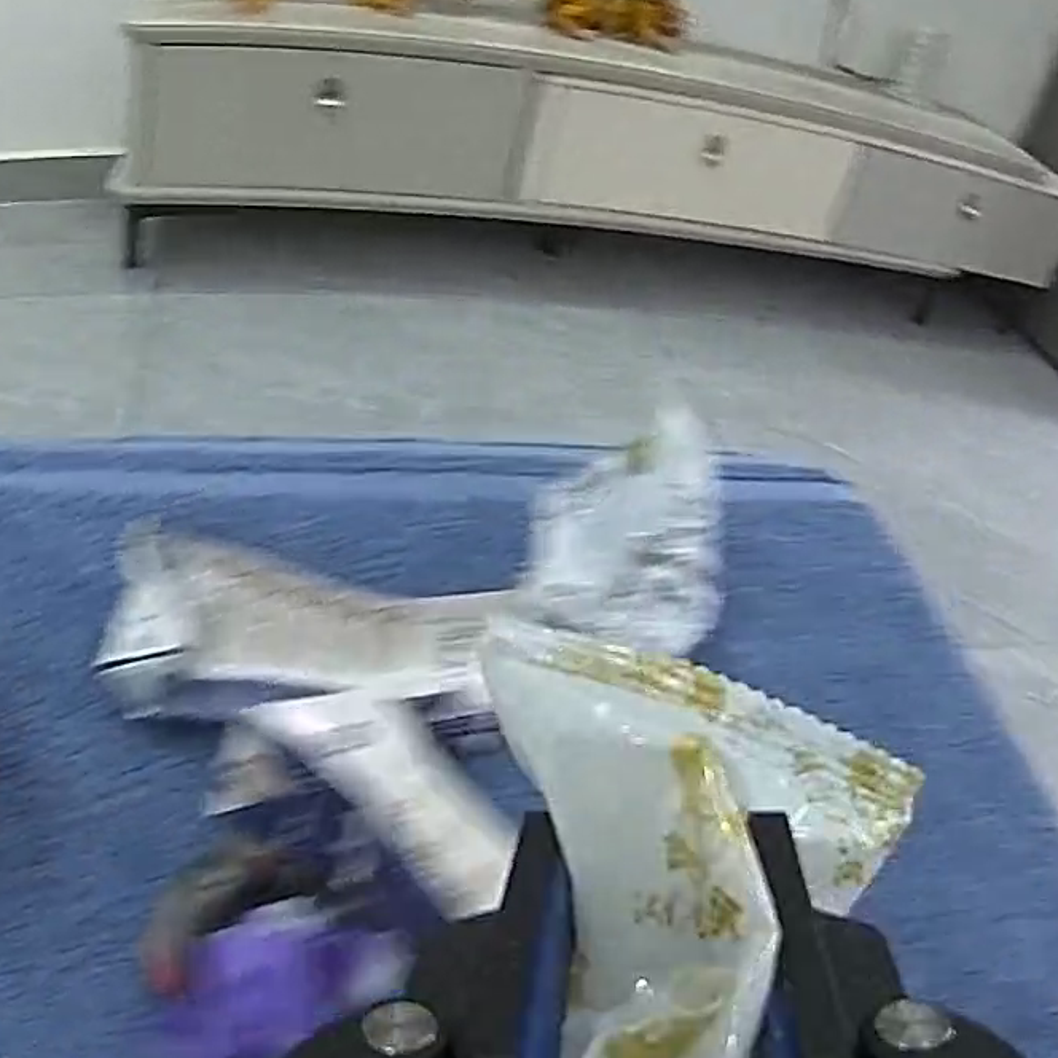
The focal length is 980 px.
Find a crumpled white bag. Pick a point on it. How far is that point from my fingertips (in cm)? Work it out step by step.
Where the fingertips would meet: pixel (655, 841), depth ≈ 13.1 cm
Crumpled white bag: pixel (641, 532), depth ≈ 37.1 cm
Ahead = object depth - fingertip depth = 37.1 - 13.1 = 24.0 cm
Right of the fingertips ≈ -0.6 cm
Down from the fingertips ≈ -5.5 cm
Distance = √(ahead² + right² + down²) = √(24.0² + (-0.6)² + (-5.5)²) = 24.6 cm
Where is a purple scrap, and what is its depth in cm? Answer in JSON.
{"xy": [282, 971], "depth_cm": 19.7}
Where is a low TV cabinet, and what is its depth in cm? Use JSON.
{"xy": [593, 150], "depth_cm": 147.7}
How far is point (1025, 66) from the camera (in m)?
1.85
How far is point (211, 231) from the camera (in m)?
1.47
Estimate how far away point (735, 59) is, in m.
1.62
